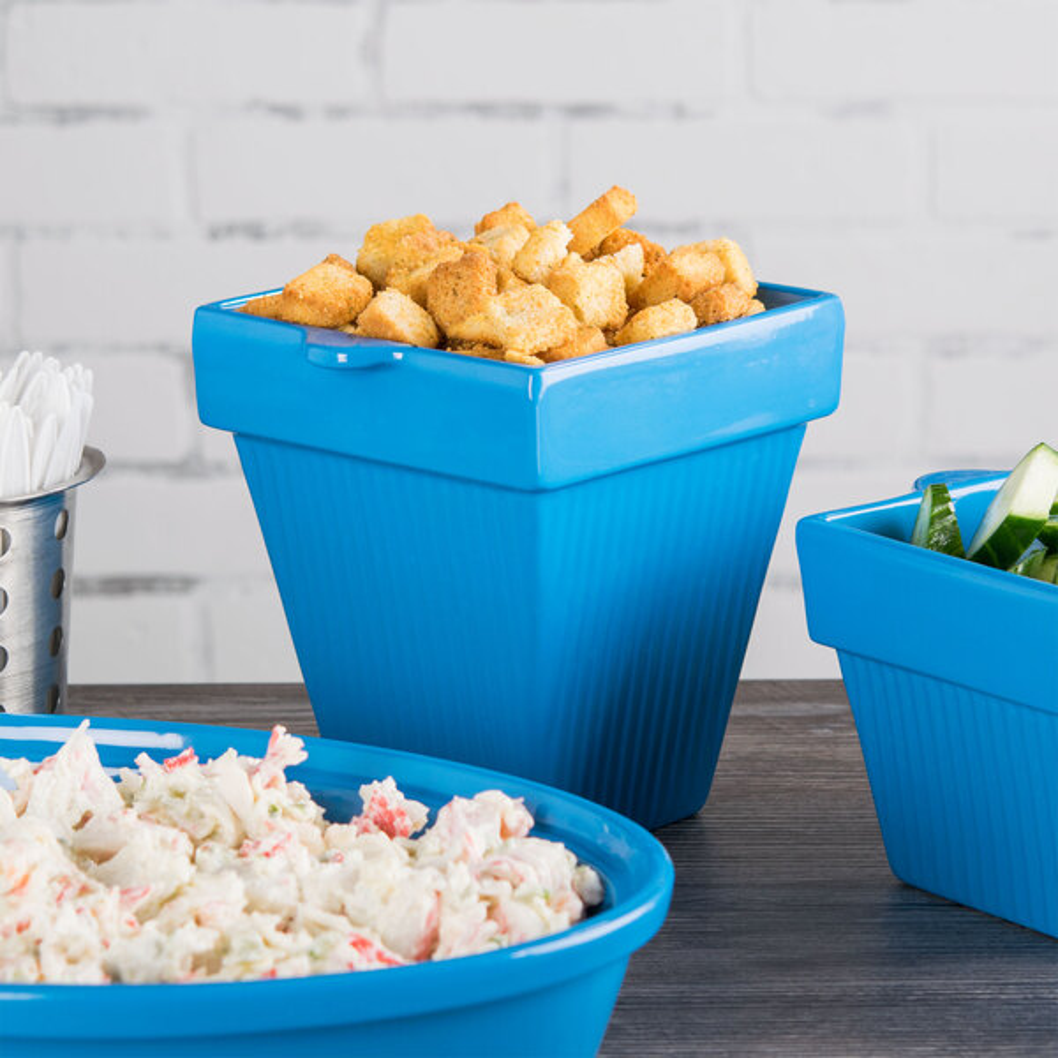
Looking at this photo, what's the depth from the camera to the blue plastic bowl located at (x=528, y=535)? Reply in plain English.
The z-distance from the camera to the blue plastic bowl located at (x=528, y=535) is 82.3 centimetres.

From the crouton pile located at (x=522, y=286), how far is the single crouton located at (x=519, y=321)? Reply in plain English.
The straight-line distance between the crouton pile located at (x=522, y=286) and the single crouton located at (x=519, y=321) is 3.7 centimetres.

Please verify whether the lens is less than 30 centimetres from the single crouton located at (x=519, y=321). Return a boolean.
false

